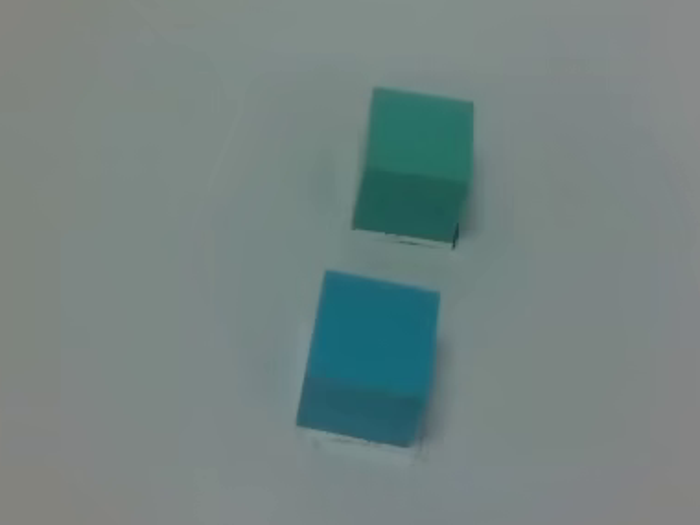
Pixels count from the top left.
Q: Can you tell how far the point at <472, 282> is from the camera? No need to be exact.
A: approx. 43cm
Q: Who's farther from the camera here, the point at <632, 513> or the point at <533, 0>?
A: the point at <533, 0>
Q: Can you tell how far the point at <612, 240> is from the camera? No need to be exact.
A: approx. 46cm
